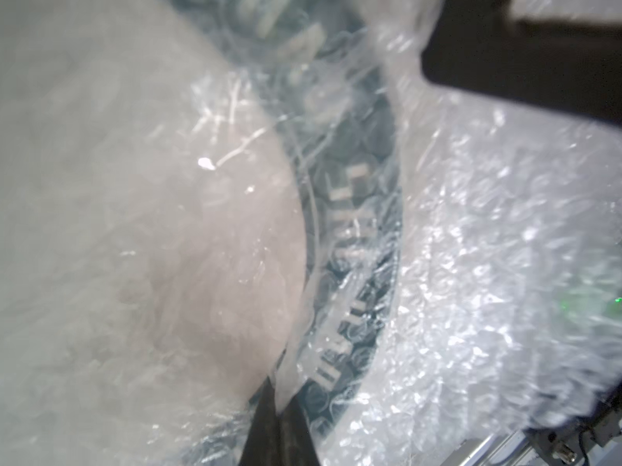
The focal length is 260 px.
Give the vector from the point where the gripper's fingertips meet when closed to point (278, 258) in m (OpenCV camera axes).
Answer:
(-0.002, -0.043, -0.002)

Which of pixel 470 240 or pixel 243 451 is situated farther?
pixel 470 240

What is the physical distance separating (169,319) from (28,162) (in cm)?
5.6

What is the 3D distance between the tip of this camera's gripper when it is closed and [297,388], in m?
0.017

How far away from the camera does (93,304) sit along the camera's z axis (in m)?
0.073

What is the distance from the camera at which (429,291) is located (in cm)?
10.7

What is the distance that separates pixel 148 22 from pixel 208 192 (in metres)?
0.041

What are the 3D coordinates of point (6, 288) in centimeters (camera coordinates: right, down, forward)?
(-8.5, 1.4, 6.4)

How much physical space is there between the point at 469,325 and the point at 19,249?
158mm

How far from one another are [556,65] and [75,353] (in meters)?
0.137

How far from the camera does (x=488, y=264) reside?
10.9 centimetres

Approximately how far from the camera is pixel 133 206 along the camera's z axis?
0.069m

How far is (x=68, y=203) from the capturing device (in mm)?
64

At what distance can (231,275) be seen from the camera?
8.7cm

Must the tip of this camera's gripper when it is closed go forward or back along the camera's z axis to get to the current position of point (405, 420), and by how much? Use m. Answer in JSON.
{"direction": "forward", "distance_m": 0.032}

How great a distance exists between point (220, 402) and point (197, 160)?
86 millimetres

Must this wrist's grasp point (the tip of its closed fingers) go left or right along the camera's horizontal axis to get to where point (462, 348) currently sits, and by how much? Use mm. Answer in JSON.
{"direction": "right", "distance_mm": 75}

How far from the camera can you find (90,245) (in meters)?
0.068

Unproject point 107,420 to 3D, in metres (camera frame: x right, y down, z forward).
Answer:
(-0.071, 0.061, 0.083)

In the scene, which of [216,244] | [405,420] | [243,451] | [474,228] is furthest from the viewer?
[405,420]

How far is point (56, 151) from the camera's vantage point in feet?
0.198

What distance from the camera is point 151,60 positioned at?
0.203 ft

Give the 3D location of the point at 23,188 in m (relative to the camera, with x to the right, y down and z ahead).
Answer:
(-0.074, -0.011, 0.060)

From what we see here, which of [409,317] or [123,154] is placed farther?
[409,317]

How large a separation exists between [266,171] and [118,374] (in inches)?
3.18

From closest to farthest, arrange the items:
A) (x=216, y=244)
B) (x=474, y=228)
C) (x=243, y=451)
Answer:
(x=243, y=451) → (x=216, y=244) → (x=474, y=228)

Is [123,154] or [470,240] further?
[470,240]
